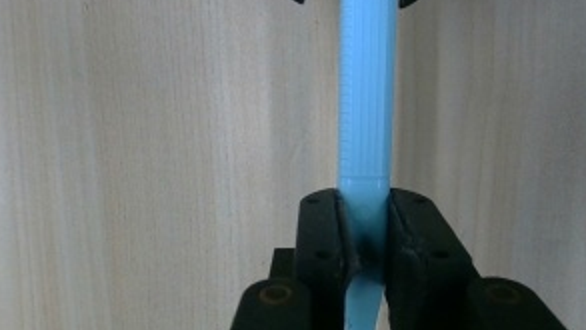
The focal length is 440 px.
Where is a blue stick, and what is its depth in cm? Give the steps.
Position in the image: (365, 105)
Edge pixels: (338, 193), (386, 194)
Size in pixels = sqrt((386 - 338)^2 + (194 - 193)^2) = 48 px
Physical size: about 1.0 cm
Distance from the camera = focal length * physical size / size in pixels = 440 * 1.0 / 48 = 9.2 cm
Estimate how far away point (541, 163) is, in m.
0.15
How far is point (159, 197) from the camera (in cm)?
16.0
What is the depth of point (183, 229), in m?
0.16
